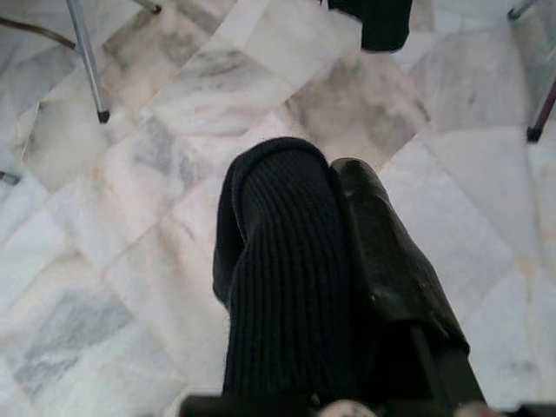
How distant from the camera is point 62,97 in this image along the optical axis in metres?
1.017

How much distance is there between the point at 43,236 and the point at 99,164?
0.709 feet

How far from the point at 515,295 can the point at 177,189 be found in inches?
29.27

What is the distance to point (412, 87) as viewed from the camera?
2.918ft

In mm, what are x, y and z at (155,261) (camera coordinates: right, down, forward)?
(-269, 129, 776)

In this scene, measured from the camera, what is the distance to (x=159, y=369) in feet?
2.261

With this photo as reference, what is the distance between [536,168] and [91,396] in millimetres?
1041

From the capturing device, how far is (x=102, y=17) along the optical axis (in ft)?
3.795

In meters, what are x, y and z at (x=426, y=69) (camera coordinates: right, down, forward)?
(0.383, -0.346, 0.907)

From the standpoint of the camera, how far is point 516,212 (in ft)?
2.408

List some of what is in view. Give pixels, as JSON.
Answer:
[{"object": "black knit garment", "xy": [287, 269]}]

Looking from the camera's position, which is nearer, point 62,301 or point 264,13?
point 62,301

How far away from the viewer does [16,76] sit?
108.1 centimetres

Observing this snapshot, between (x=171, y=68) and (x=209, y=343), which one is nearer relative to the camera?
(x=209, y=343)

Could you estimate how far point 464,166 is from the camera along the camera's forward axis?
790 millimetres

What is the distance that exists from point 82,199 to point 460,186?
88.6 centimetres

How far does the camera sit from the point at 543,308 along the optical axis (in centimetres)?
65.4

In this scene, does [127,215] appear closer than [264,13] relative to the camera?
Yes
